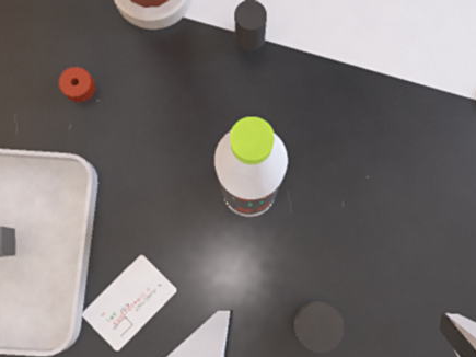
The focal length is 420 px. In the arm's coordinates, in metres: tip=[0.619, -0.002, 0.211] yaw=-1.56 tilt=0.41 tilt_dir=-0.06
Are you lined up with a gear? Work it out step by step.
Gear: at (77, 84)
Going straight down, the gripper lands at: (274, 287)
Gap right in the image ≈ -0.223 m
Gap up in the image ≈ 0.221 m
Image right, in the arm's axes = (cos(yaw), sin(yaw)) = (cos(-1.56), sin(-1.56)) = (0.011, -1.000)
Image up, in the arm's axes = (-sin(yaw), cos(yaw)) = (1.000, 0.011)
Move = gap right · image right + gap up · image up = -0.223 · (0.011, -1.000) + 0.221 · (1.000, 0.011) = (0.219, 0.225) m
Target = tip + move = (0.619, -0.002) + (0.219, 0.225) = (0.838, 0.223) m
Length of the move = √(0.219² + 0.225²) = 0.314 m
Lined up (within 0.02 m)? 0.314 ≥ 0.02, so no
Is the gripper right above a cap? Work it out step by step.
Cap: at (318, 326)
Going straight down, the gripper lands at: (274, 287)
Gap right in the image ≈ 0.044 m
Gap up in the image ≈ -0.037 m
Image right, in the arm's axes = (cos(yaw), sin(yaw)) = (cos(-1.56), sin(-1.56)) = (0.011, -1.000)
Image up, in the arm's axes = (-sin(yaw), cos(yaw)) = (1.000, 0.011)
Move = gap right · image right + gap up · image up = 0.044 · (0.011, -1.000) + (-0.037) · (1.000, 0.011) = (-0.037, -0.044) m
Target = tip + move = (0.619, -0.002) + (-0.037, -0.044) = (0.582, -0.046) m
Length of the move = √((-0.037)² + (-0.044)²) = 0.057 m
Lined up (within 0.02 m)? 0.057 ≥ 0.02, so no
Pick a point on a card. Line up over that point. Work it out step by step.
Card: at (129, 302)
Going straight down, the gripper lands at: (274, 287)
Gap right in the image ≈ -0.151 m
Gap up in the image ≈ -0.016 m
Image right, in the arm's axes = (cos(yaw), sin(yaw)) = (cos(-1.56), sin(-1.56)) = (0.011, -1.000)
Image up, in the arm's axes = (-sin(yaw), cos(yaw)) = (1.000, 0.011)
Move = gap right · image right + gap up · image up = -0.151 · (0.011, -1.000) + (-0.016) · (1.000, 0.011) = (-0.018, 0.151) m
Target = tip + move = (0.619, -0.002) + (-0.018, 0.151) = (0.601, 0.149) m
Length of the move = √((-0.018)² + 0.151²) = 0.152 m
Lined up to begin with (within 0.02 m)? 0.152 ≥ 0.02, so no
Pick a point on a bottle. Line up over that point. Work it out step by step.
Bottle: at (250, 172)
Going straight down, the gripper lands at: (274, 287)
Gap right in the image ≈ -0.029 m
Gap up in the image ≈ 0.088 m
Image right, in the arm's axes = (cos(yaw), sin(yaw)) = (cos(-1.56), sin(-1.56)) = (0.011, -1.000)
Image up, in the arm's axes = (-sin(yaw), cos(yaw)) = (1.000, 0.011)
Move = gap right · image right + gap up · image up = -0.029 · (0.011, -1.000) + 0.088 · (1.000, 0.011) = (0.088, 0.030) m
Target = tip + move = (0.619, -0.002) + (0.088, 0.030) = (0.707, 0.028) m
Length of the move = √(0.088² + 0.030²) = 0.093 m
Lined up to begin with (within 0.02 m)? 0.093 ≥ 0.02, so no
